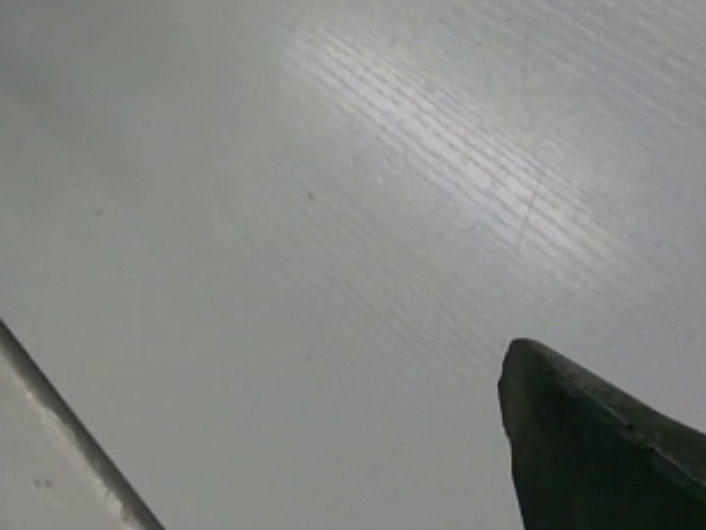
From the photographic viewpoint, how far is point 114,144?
0.44m

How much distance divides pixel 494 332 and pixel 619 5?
0.12 metres

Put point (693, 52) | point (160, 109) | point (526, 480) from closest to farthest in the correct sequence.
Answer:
point (526, 480), point (693, 52), point (160, 109)

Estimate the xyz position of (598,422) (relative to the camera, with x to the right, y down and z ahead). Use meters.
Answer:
(0.028, 0.018, 0.109)

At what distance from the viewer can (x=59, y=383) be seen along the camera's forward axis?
19.56 inches

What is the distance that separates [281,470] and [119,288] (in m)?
0.13

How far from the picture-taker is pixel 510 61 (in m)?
0.32

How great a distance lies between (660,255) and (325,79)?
0.15 metres

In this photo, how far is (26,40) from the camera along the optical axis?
1.569 feet

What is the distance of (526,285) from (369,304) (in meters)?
0.07

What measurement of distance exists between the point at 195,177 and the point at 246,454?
12.9 centimetres

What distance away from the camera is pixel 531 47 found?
1.025 ft

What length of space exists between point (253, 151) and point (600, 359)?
16.9cm

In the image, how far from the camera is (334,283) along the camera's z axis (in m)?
0.37

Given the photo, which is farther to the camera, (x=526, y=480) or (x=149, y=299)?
(x=149, y=299)

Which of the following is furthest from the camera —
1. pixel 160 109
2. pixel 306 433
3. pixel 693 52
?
pixel 160 109

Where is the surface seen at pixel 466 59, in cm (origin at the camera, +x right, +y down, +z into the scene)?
(4.0, -7.3, 32.7)

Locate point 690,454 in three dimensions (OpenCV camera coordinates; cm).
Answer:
(3.5, 2.0, 9.8)

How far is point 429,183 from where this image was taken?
34.3cm

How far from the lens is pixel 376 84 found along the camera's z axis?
351mm

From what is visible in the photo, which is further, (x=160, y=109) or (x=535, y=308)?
(x=160, y=109)

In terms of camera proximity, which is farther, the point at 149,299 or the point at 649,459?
the point at 149,299

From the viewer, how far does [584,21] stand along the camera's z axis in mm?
301
